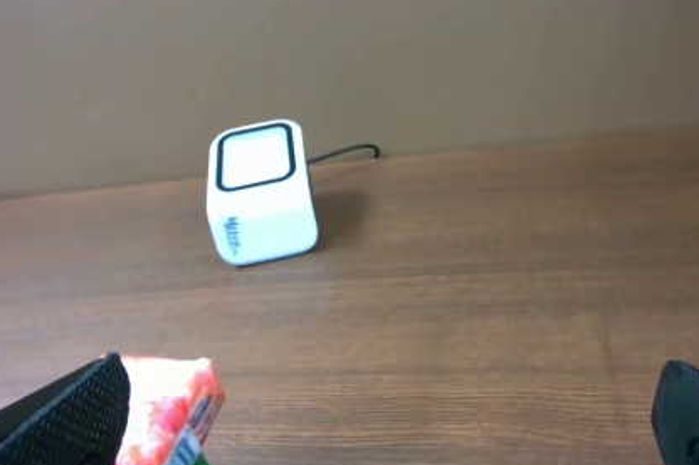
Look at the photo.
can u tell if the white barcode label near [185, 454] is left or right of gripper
Left!
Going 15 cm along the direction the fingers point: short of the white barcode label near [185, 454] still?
no
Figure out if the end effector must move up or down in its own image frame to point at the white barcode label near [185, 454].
It's down.
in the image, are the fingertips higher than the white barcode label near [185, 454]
Yes.
